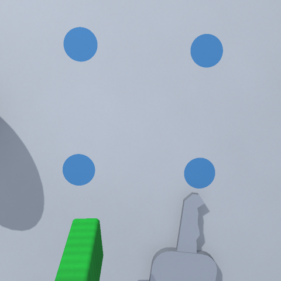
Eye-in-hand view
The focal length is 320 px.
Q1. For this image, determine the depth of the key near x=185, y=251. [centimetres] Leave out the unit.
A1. 12.1

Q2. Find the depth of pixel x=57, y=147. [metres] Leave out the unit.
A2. 0.119

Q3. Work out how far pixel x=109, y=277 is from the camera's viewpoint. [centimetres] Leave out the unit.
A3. 12.5

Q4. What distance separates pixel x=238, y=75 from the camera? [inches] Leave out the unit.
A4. 4.6

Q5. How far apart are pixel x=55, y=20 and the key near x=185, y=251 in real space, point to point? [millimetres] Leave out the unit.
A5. 96

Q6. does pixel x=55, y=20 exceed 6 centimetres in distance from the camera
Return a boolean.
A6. True

